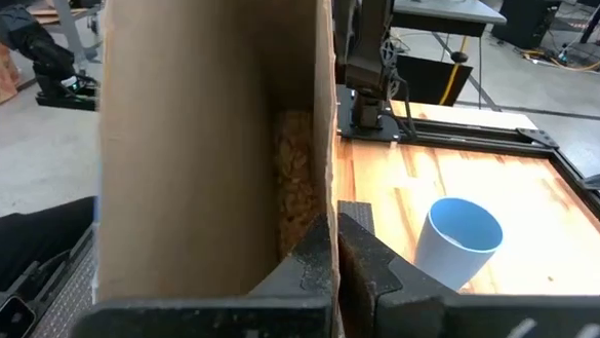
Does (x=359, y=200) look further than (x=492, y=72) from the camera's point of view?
No

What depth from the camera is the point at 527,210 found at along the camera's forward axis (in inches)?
20.59

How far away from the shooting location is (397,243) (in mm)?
451

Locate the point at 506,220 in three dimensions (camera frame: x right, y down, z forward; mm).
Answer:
(316, 79, 501)

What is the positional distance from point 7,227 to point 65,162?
129.2 centimetres

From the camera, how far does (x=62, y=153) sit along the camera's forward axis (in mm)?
1831

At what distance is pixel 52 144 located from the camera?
6.198 feet

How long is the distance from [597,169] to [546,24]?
7.648 feet

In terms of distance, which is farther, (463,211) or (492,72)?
(492,72)

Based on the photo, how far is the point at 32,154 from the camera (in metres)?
1.81

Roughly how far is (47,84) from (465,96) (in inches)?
112.56

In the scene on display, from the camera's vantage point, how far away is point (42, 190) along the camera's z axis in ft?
5.28

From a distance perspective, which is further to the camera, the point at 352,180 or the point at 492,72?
the point at 492,72

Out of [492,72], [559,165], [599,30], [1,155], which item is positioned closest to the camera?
[559,165]

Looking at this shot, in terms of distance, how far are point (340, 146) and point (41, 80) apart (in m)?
0.57

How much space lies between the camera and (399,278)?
0.06 m

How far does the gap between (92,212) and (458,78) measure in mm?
1389

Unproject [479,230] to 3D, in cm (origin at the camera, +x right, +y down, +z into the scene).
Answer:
(20.4, 7.0, 37.2)

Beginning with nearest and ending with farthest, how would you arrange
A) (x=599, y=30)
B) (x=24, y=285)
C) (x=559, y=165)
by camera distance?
1. (x=24, y=285)
2. (x=559, y=165)
3. (x=599, y=30)

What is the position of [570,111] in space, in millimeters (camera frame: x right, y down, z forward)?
(2272, -481, 2727)

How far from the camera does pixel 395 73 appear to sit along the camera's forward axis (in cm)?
57.7

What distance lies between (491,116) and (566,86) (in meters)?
3.27

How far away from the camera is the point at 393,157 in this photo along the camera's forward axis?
0.61 m
